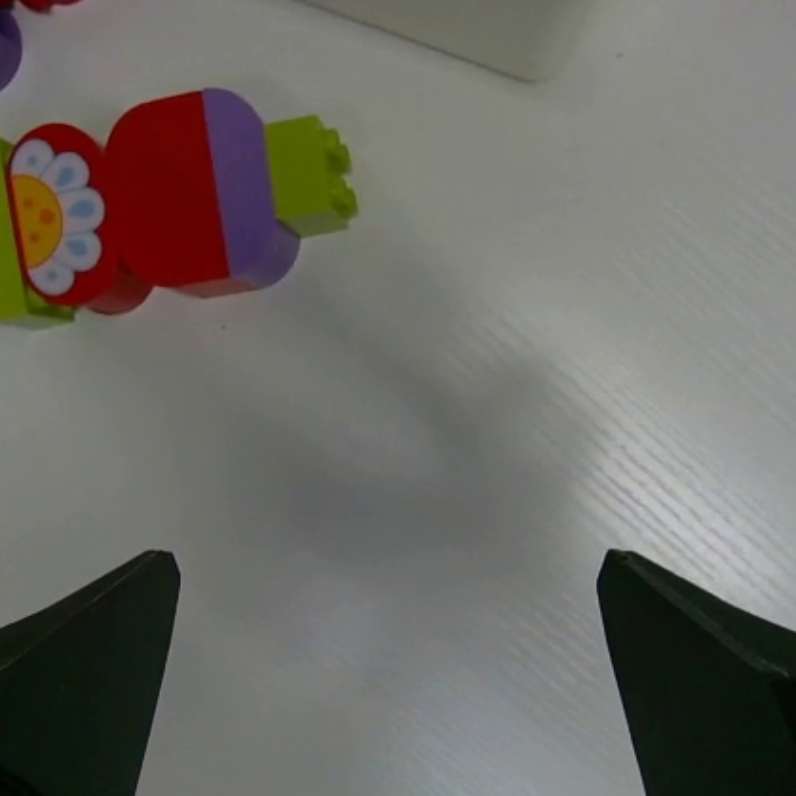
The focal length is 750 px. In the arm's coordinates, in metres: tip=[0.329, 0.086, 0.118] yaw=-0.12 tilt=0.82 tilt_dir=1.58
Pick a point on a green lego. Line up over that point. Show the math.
Green lego: at (306, 152)
Spot straight below the gripper: (438, 507)
Gap right in the picture ≈ -0.040 m
Gap up in the picture ≈ 0.120 m
Picture right, in the arm's axes = (cos(yaw), sin(yaw)) = (cos(-0.12), sin(-0.12)) = (0.993, -0.120)
Picture up, in the arm's axes = (-sin(yaw), cos(yaw)) = (0.120, 0.993)
Move = gap right × picture right + gap up × picture up = -0.040 × (0.993, -0.120) + 0.120 × (0.120, 0.993) = (-0.025, 0.124) m
New position = tip + move = (0.329, 0.086) + (-0.025, 0.124) = (0.304, 0.210) m
Distance to move = √((-0.025)² + 0.124²) = 0.126 m
Lined up before the move (within 0.02 m)? 0.126 ≥ 0.02, so no
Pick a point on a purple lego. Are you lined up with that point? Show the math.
Purple lego: at (261, 247)
Spot straight below the gripper: (438, 507)
Gap right in the picture ≈ -0.056 m
Gap up in the picture ≈ 0.090 m
Picture right, in the arm's axes = (cos(yaw), sin(yaw)) = (cos(-0.12), sin(-0.12)) = (0.993, -0.120)
Picture up, in the arm's axes = (-sin(yaw), cos(yaw)) = (0.120, 0.993)
Move = gap right × picture right + gap up × picture up = -0.056 × (0.993, -0.120) + 0.090 × (0.120, 0.993) = (-0.045, 0.096) m
New position = tip + move = (0.329, 0.086) + (-0.045, 0.096) = (0.284, 0.182) m
Distance to move = √((-0.045)² + 0.096²) = 0.106 m
Lined up (within 0.02 m)? 0.106 ≥ 0.02, so no
